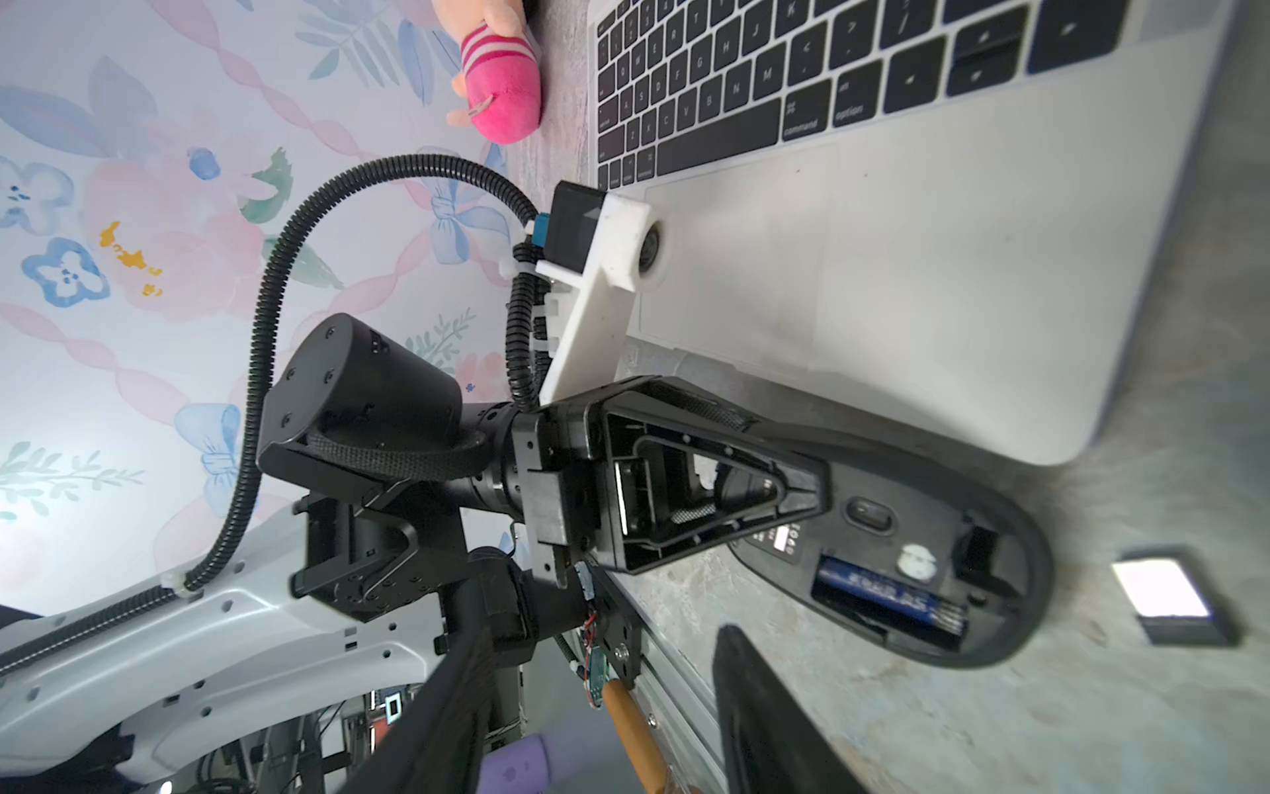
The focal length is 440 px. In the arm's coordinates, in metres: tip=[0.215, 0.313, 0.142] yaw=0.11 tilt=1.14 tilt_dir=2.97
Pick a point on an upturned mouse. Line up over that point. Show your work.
Upturned mouse: at (1025, 570)
Where the gripper would land: (894, 547)
Offset right in the image ≈ 0.026 m
Offset up in the image ≈ 0.003 m
Image right, in the arm's axes = (cos(yaw), sin(yaw)) = (cos(0.11), sin(0.11)) = (0.994, 0.110)
Image up, in the arm's axes = (-sin(yaw), cos(yaw)) = (-0.110, 0.994)
Move = offset right × image right + offset up × image up = 0.026 × (0.994, 0.110) + 0.003 × (-0.110, 0.994) = (0.026, 0.006) m
Goal = tip + move = (0.215, 0.313) + (0.026, 0.006) = (0.241, 0.319) m
Length of the move = √(0.026² + 0.006²) = 0.027 m
Lined up already (within 0.02 m)? 0.027 ≥ 0.02, so no
